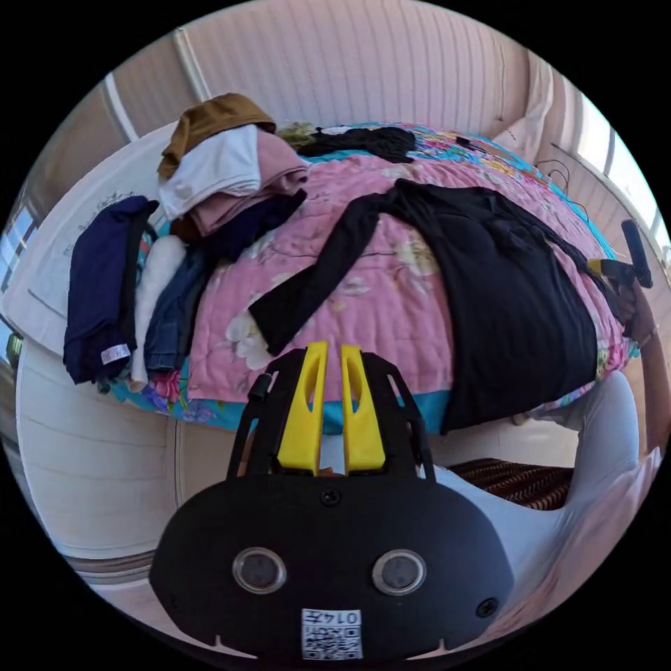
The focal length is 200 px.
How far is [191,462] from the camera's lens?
859 millimetres

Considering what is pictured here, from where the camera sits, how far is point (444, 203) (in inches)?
15.53

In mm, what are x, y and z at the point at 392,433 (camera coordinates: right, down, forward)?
(21, 35, 69)

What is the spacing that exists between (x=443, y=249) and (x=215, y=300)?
47.2cm

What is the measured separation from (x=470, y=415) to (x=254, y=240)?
56.8 centimetres

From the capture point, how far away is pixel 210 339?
1.073ft

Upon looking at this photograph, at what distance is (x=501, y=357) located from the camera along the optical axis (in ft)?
0.849

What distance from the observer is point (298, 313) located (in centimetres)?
29.7

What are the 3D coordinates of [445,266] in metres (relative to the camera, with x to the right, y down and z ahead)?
(0.197, -0.140, 0.314)

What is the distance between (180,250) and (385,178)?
0.622m

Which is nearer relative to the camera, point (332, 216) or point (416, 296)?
point (416, 296)

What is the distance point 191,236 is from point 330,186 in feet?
1.358

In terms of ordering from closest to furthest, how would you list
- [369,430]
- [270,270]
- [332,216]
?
[369,430] < [270,270] < [332,216]

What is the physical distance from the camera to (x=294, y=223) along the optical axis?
0.432 meters

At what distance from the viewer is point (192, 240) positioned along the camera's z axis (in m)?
0.367

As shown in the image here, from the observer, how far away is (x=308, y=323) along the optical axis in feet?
1.010

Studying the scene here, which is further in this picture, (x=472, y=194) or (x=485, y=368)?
(x=472, y=194)

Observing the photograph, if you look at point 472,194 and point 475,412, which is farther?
point 472,194

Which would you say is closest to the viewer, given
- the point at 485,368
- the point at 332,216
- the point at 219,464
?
the point at 485,368

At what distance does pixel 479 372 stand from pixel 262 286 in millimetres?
405

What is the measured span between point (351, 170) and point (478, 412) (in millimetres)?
785

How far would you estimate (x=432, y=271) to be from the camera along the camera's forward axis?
32.3 cm

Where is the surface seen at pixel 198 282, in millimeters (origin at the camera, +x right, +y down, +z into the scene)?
(-322, -139, 370)
